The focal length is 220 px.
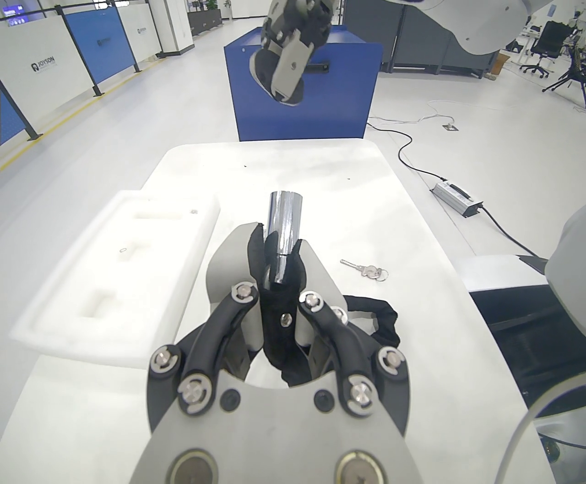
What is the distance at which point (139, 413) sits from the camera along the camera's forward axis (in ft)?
0.736

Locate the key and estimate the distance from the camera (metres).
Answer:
[366, 269], 0.336 metres

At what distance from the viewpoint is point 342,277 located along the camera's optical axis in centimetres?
32.8

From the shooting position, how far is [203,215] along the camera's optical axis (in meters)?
0.377

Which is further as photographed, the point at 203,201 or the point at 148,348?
the point at 203,201

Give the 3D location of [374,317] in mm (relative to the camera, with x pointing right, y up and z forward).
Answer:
(123, -94, 285)

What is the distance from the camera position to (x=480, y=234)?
3.855ft

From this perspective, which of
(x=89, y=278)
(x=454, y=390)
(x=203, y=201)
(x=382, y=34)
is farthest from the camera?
(x=382, y=34)

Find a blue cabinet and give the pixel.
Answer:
[333, 101]

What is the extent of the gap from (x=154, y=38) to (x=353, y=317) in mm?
6801

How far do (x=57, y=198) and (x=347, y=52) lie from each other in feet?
6.909

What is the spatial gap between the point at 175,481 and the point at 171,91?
4.160m

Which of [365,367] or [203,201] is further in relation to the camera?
[203,201]

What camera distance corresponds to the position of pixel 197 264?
34.6 centimetres

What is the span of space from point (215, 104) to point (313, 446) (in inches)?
126.44

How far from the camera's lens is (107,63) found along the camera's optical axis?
3.325 meters

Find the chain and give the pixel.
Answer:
(374, 316)

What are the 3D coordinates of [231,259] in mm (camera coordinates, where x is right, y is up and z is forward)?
(-23, -6, 105)

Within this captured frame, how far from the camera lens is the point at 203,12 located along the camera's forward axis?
17.064ft

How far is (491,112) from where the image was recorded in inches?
93.24
